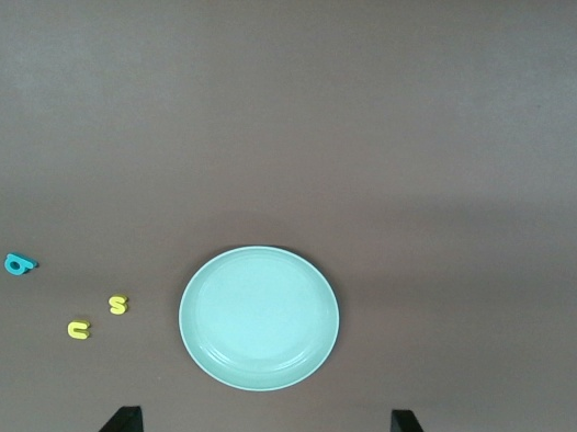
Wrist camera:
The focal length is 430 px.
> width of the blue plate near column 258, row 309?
It's about 19.8 cm across.
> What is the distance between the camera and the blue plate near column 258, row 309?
It's about 54.7 cm away.
